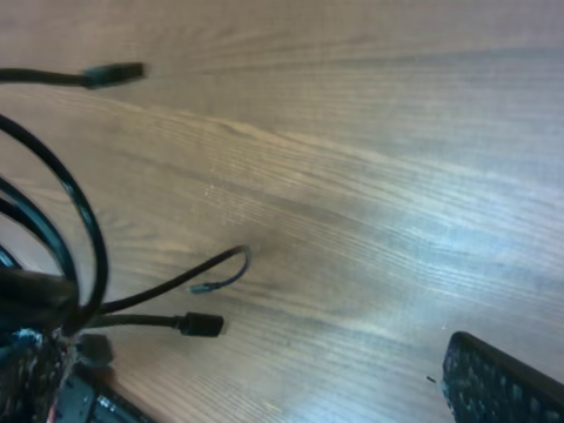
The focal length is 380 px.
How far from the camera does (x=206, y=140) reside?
1.568 feet

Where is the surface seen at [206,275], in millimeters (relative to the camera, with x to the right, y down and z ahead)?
(-89, 75, 444)

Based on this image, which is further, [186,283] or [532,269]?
[186,283]

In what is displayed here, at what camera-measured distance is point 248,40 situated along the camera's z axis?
0.48 m

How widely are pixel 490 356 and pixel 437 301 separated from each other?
0.28 metres

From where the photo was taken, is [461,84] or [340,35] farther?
[340,35]

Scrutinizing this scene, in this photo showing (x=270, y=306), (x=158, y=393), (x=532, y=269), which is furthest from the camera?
(x=158, y=393)

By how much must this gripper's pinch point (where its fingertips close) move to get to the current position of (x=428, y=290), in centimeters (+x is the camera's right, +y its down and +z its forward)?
(13.5, 3.6, 25.1)

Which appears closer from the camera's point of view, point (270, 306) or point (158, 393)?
point (270, 306)

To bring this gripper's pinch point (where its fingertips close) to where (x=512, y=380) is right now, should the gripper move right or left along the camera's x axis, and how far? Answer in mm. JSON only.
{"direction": "right", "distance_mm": 49}

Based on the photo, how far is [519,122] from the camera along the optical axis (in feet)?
1.11

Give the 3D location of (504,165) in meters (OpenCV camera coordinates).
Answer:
(0.192, -0.040, 0.339)

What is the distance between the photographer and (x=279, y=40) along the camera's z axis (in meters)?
0.46

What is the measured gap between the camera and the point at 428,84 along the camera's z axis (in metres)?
0.38

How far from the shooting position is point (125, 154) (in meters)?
0.53

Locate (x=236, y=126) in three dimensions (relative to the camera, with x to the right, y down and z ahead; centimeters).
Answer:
(-5.5, -10.4, 46.1)

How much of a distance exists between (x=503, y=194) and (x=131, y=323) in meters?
0.44

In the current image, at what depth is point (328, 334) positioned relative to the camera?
0.38 metres

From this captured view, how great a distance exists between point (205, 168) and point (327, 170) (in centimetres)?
15.8

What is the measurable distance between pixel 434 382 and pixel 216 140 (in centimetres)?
34.5

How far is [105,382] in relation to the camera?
1.568 ft

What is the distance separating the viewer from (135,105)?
1.777 feet

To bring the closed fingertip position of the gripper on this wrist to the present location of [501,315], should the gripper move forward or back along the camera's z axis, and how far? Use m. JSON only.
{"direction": "forward", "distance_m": 0.226}

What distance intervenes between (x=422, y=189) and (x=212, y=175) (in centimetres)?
24.0

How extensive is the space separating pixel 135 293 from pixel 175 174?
0.532 feet

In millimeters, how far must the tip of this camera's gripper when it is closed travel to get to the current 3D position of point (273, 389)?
328

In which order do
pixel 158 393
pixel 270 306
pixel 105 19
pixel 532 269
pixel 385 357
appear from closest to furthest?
pixel 532 269 → pixel 385 357 → pixel 270 306 → pixel 158 393 → pixel 105 19
